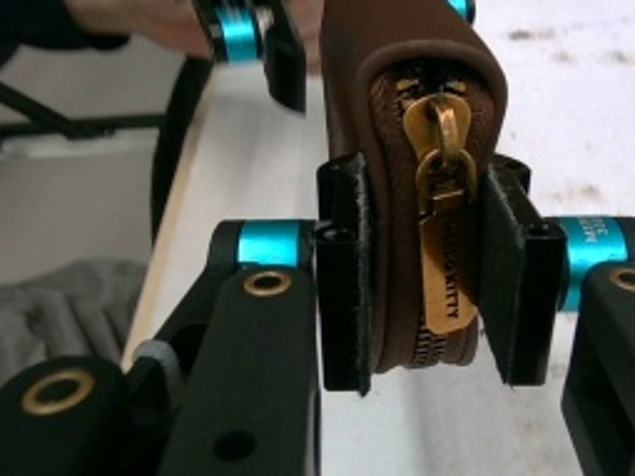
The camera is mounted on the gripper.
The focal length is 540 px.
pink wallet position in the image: Can't see any pink wallet.
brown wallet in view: Yes.
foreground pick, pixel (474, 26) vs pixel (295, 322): pixel (295, 322)
